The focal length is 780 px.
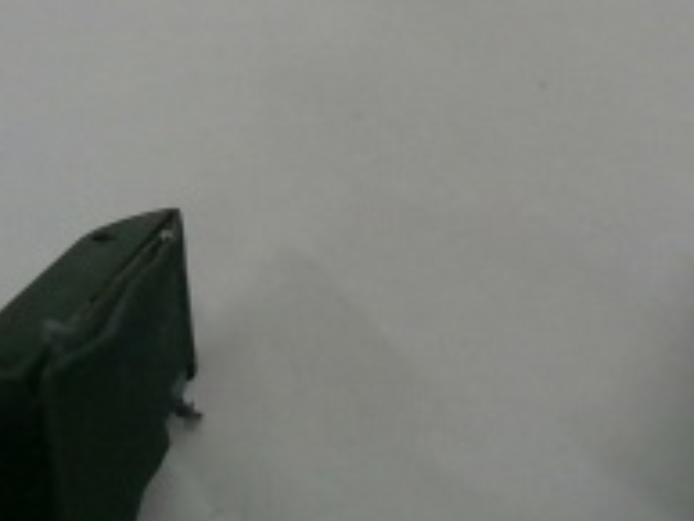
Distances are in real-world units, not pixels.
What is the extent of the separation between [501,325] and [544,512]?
2.4cm

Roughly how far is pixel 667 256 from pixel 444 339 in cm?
3.5

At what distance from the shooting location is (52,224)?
0.388 ft

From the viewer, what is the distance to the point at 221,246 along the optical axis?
11.4cm

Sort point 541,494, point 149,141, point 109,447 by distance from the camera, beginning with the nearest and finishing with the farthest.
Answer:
point 109,447
point 541,494
point 149,141

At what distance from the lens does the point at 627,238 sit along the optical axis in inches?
4.33

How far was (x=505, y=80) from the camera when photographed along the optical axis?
0.405 ft

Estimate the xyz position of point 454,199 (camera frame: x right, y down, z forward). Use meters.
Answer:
(0.016, -0.009, 0.115)

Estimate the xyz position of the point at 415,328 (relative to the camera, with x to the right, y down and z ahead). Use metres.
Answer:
(0.010, 0.009, 0.107)

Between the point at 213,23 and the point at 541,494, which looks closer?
the point at 541,494

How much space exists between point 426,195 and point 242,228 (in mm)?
27

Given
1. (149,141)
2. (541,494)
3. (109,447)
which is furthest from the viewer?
(149,141)

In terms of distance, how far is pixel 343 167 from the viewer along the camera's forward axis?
119 mm

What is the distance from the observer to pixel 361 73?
0.126 m

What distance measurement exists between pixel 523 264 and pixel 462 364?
0.017 m

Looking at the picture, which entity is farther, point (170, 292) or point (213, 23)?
point (213, 23)

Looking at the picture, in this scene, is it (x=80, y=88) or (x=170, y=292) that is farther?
(x=80, y=88)

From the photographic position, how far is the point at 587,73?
12.3 cm

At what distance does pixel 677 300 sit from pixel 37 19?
0.113m

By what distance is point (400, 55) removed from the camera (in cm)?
12.7

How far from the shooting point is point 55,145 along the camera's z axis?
0.408 ft

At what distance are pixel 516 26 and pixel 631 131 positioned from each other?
0.027 metres

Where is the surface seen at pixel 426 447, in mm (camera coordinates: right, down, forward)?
(10, 23, 100)
